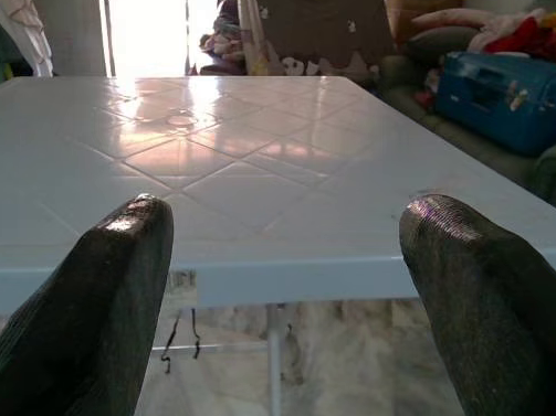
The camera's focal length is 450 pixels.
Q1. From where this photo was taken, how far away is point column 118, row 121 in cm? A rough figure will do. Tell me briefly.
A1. Around 64 centimeters.

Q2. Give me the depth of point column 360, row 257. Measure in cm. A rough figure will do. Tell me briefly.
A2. That's 34 centimeters.

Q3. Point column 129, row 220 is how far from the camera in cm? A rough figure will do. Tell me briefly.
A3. Looks like 8 centimeters.

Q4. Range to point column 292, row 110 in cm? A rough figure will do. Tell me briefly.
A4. Roughly 74 centimeters.

